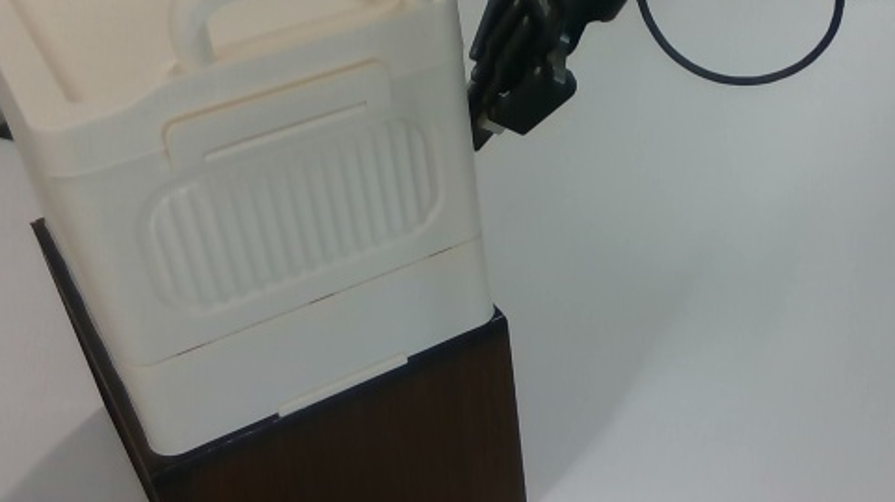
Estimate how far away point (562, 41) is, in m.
0.708
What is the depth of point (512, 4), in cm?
73.9
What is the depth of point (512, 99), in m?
0.713
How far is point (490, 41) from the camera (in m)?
0.754
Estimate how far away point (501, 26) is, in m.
0.748
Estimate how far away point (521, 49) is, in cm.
72.6
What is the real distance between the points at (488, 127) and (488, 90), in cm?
2.6
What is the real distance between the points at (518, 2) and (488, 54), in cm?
4.5
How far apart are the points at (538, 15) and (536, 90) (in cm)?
5.4
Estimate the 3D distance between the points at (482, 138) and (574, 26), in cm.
10.4
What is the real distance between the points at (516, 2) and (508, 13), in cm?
0.9
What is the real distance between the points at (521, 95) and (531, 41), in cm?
3.8
